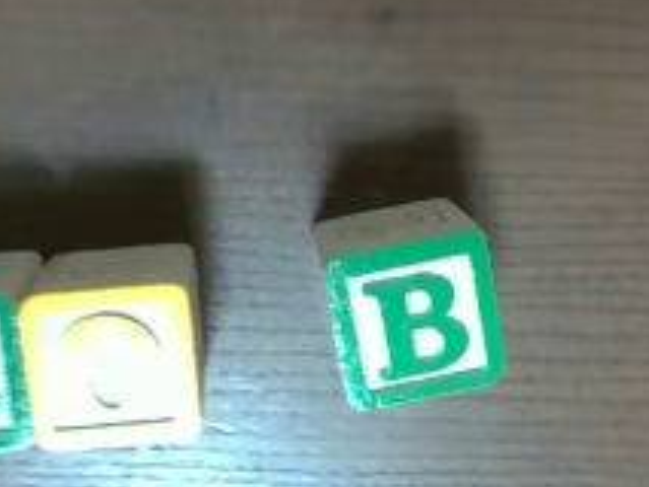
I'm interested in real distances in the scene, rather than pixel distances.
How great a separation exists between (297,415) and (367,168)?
5.6 centimetres

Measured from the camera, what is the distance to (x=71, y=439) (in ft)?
0.59

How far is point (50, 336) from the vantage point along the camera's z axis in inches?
6.91

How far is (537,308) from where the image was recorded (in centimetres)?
21.5

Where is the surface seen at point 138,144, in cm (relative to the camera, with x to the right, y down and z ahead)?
(-3.7, -2.0, 19.9)

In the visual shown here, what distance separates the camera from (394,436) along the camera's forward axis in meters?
0.22

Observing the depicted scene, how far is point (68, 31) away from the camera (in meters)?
0.19

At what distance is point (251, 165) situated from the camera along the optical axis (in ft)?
0.66

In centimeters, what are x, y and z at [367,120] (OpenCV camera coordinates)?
(0.9, -2.5, 20.2)

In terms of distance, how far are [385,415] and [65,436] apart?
2.80 inches

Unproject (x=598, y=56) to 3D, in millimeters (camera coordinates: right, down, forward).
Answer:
(57, -39, 204)

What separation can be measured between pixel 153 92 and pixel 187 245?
32 millimetres

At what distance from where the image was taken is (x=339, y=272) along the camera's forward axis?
0.583 ft

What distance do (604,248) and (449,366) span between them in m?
0.05

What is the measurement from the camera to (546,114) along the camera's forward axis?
205mm

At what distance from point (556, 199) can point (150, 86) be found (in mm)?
87

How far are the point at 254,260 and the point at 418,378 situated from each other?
0.147ft

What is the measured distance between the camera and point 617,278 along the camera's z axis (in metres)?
0.21
